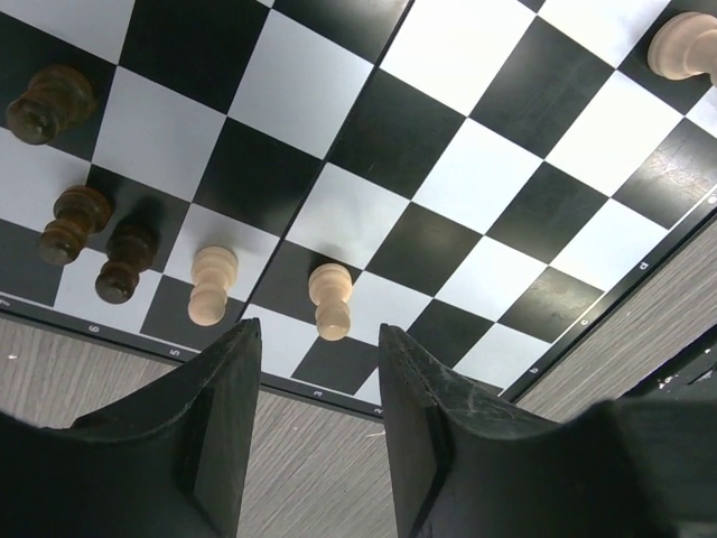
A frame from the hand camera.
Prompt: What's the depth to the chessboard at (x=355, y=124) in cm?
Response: about 14.6 cm

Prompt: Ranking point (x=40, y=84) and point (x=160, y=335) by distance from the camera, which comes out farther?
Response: point (x=160, y=335)

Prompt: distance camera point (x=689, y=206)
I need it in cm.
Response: about 18.1 cm

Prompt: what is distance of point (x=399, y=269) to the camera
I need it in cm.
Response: about 18.0 cm

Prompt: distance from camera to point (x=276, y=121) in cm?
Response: about 14.2 cm

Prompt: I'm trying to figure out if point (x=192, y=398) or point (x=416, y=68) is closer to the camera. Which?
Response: point (x=192, y=398)

